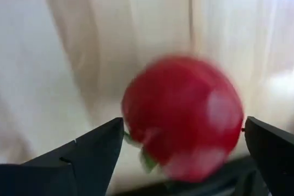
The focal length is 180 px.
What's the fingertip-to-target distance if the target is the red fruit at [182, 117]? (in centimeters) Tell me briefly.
My estimate: 3.0 centimetres.
